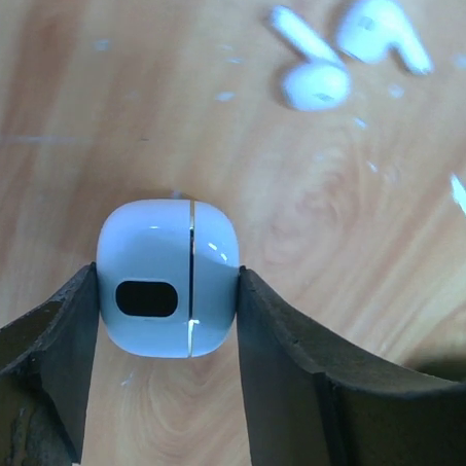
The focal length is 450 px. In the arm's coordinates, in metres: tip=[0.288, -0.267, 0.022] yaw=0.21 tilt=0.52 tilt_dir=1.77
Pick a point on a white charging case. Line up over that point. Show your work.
White charging case: at (167, 252)
Where the gripper would land: (169, 275)
Gap right in the image ≈ -0.001 m
Gap up in the image ≈ 0.016 m
Image right, in the arm's axes = (cos(yaw), sin(yaw)) = (cos(0.21), sin(0.21)) = (0.978, 0.208)
Image up, in the arm's axes = (-sin(yaw), cos(yaw)) = (-0.208, 0.978)
Move = gap right × image right + gap up × image up = -0.001 × (0.978, 0.208) + 0.016 × (-0.208, 0.978) = (-0.004, 0.015) m
New position = tip + move = (0.288, -0.267) + (-0.004, 0.015) = (0.284, -0.252) m
Length of the move = √((-0.004)² + 0.015²) = 0.016 m
Lined up before moving (within 0.02 m)? 0.016 < 0.02, so yes
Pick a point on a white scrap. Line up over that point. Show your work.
White scrap: at (461, 193)
Where the gripper would land: (169, 275)
Gap right in the image ≈ 0.103 m
Gap up in the image ≈ 0.026 m
Image right, in the arm's axes = (cos(yaw), sin(yaw)) = (cos(0.21), sin(0.21)) = (0.978, 0.208)
Image up, in the arm's axes = (-sin(yaw), cos(yaw)) = (-0.208, 0.978)
Move = gap right × image right + gap up × image up = 0.103 × (0.978, 0.208) + 0.026 × (-0.208, 0.978) = (0.095, 0.047) m
New position = tip + move = (0.288, -0.267) + (0.095, 0.047) = (0.383, -0.220) m
Length of the move = √(0.095² + 0.047²) = 0.106 m
Lined up before moving (within 0.02 m)? 0.106 ≥ 0.02, so no
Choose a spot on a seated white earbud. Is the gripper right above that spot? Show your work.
Seated white earbud: at (375, 29)
Where the gripper would land: (169, 275)
Gap right in the image ≈ 0.058 m
Gap up in the image ≈ 0.078 m
Image right, in the arm's axes = (cos(yaw), sin(yaw)) = (cos(0.21), sin(0.21)) = (0.978, 0.208)
Image up, in the arm's axes = (-sin(yaw), cos(yaw)) = (-0.208, 0.978)
Move = gap right × image right + gap up × image up = 0.058 × (0.978, 0.208) + 0.078 × (-0.208, 0.978) = (0.041, 0.088) m
New position = tip + move = (0.288, -0.267) + (0.041, 0.088) = (0.329, -0.179) m
Length of the move = √(0.041² + 0.088²) = 0.097 m
Lined up (within 0.02 m)? 0.097 ≥ 0.02, so no
